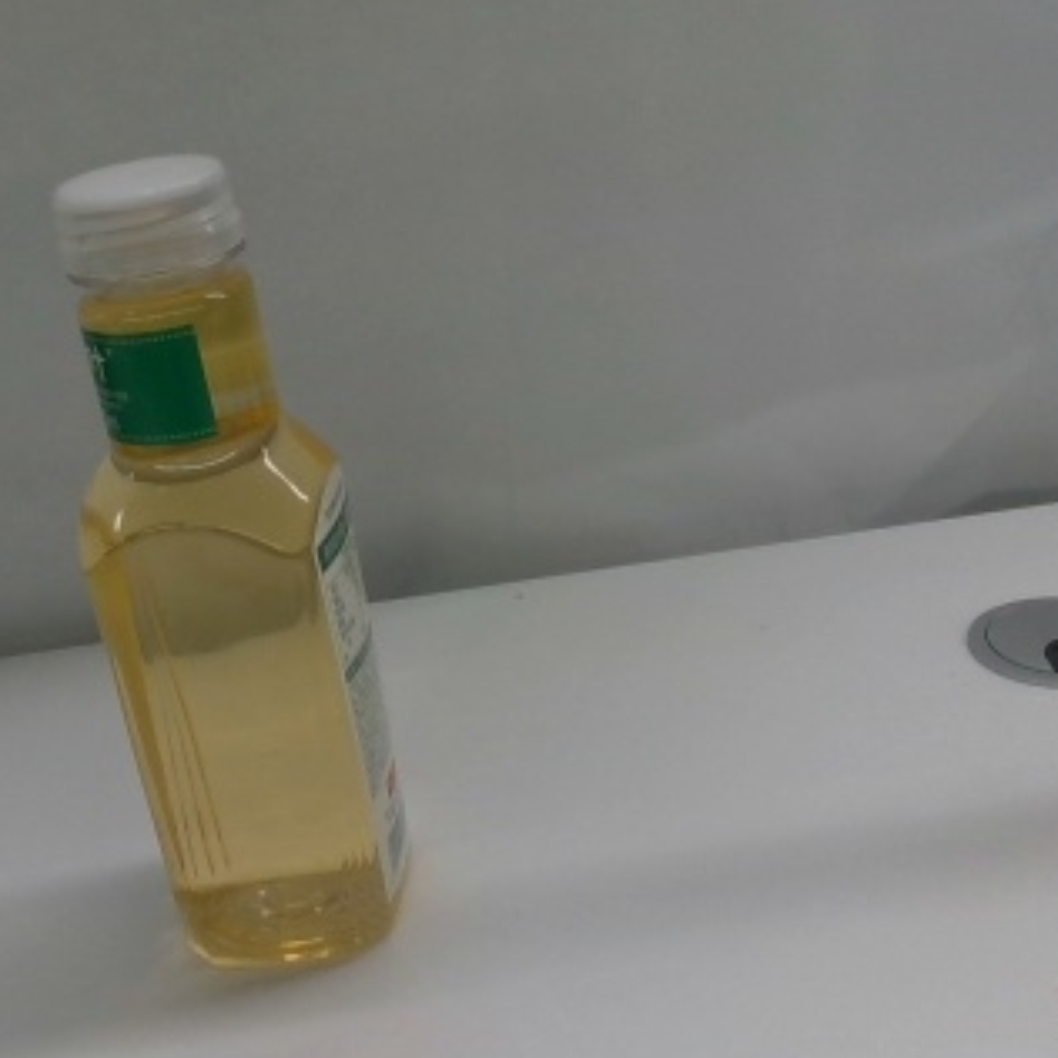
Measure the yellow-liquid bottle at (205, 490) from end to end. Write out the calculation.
Physical size: about 20.4 cm
Opposite edges: (142, 161), (297, 963)
Size in pixels = sqrt((297 - 142)^2 + (963 - 161)^2) = 817 px
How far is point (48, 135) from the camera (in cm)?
51.9
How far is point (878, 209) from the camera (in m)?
0.559
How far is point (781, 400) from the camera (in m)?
0.589
